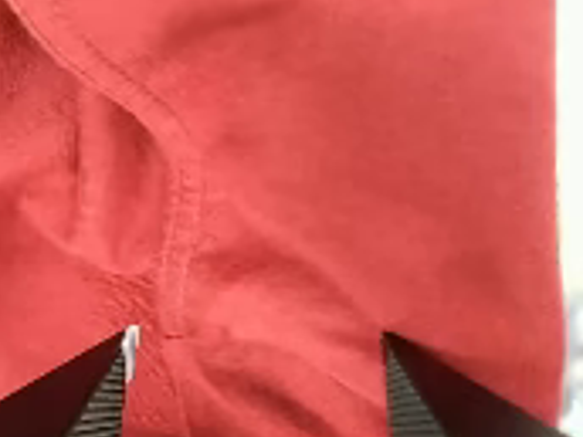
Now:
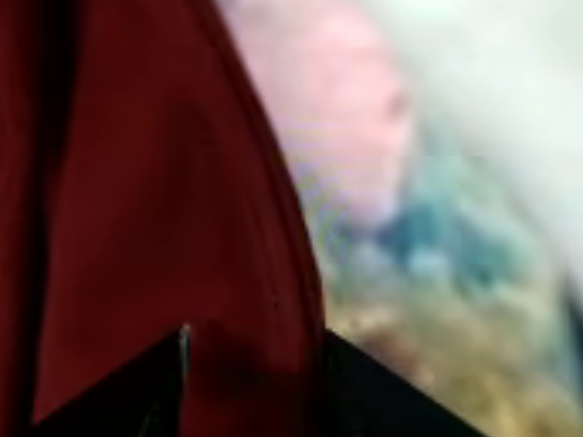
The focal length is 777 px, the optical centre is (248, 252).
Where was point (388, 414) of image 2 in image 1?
on the gripper
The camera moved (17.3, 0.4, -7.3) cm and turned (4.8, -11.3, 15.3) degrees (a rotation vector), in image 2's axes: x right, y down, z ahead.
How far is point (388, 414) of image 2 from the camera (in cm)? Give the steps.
Match in image 1: it moves with the camera, so can't triangulate
Depth: about 14.8 cm
